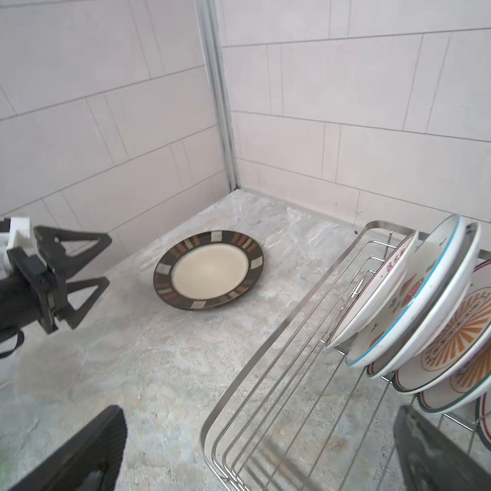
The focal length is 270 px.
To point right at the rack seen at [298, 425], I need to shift 6.1 cm to the right and 24.0 cm down.
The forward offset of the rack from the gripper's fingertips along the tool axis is 16.4 cm.
